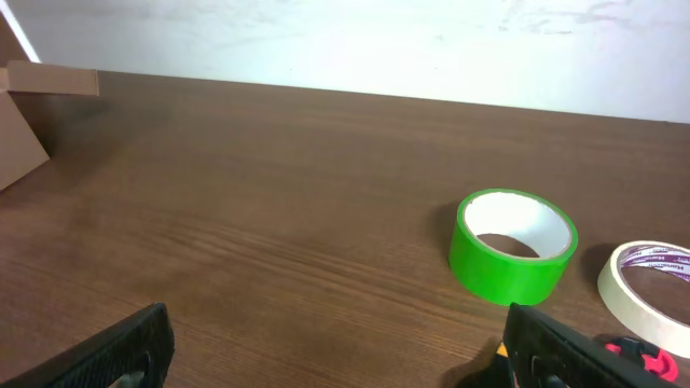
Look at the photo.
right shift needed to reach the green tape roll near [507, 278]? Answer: yes
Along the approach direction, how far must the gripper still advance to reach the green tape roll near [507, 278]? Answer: ~0.14 m
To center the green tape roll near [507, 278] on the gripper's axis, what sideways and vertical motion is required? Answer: right by 0.12 m / down by 0.09 m
